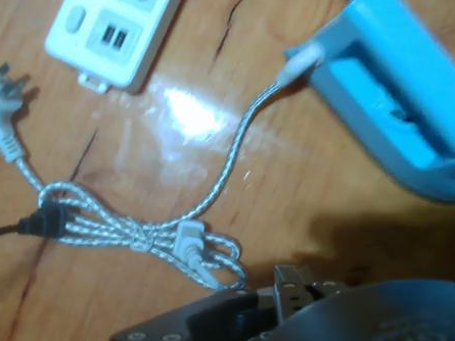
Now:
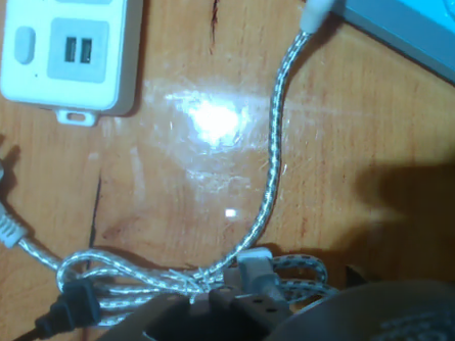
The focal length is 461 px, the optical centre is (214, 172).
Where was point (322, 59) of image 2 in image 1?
[286, 105]
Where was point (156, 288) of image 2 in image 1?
[112, 227]
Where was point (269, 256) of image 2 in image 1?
[202, 230]
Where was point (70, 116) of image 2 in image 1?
[88, 80]
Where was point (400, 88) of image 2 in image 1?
[331, 144]
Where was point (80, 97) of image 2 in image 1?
[103, 70]
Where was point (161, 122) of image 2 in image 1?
[156, 107]
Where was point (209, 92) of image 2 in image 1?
[198, 99]
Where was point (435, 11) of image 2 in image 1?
[364, 103]
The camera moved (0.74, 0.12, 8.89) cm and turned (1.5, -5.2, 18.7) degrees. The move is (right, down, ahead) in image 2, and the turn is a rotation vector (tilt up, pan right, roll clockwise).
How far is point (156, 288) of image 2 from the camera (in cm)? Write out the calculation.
Match in image 1: (112, 227)
Lens distortion: small
Corrected for the turn = (112, 227) rotated by (-1.5, 5.2, -18.7) degrees = (179, 261)
Shift in y = 261 − 288 = -27 px
Pixels from centre = 261 − 172 = 89 px
Depth = (focal length × move down − pixels from centre × move ahead) ÷ shift = (461 × 0.12 − 89 × 8.89) ÷ (-27) = (55.32 − 791.21) ÷ (-27) = -735.89 ÷ (-27) = 27.3 cm
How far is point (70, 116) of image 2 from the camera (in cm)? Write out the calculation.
Match in image 1: (88, 80)
Lens distortion: small
Corrected for the turn = (88, 80) rotated by (-1.5, 5.2, -18.7) degrees = (112, 132)
Shift in x = 112 − 70 = 42 px
Pixels from centre = 112 − 214 = -102 px
Depth = (focal length × move right − pixels from centre × move ahead) ÷ shift = (461 × 0.74 − (-102) × 8.89) ÷ 42 = (341.14 − (-906.78)) ÷ 42 = 1247.92 ÷ 42 = 29.7 cm
